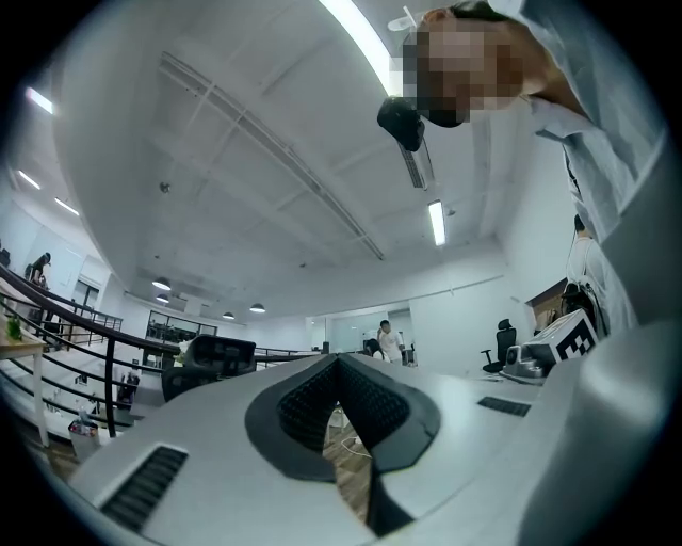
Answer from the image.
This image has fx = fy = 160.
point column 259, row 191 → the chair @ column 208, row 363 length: 2.79 meters
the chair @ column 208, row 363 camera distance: 0.52 meters
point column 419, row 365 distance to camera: 3.12 meters
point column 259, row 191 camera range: 2.45 meters
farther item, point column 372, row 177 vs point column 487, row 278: point column 487, row 278
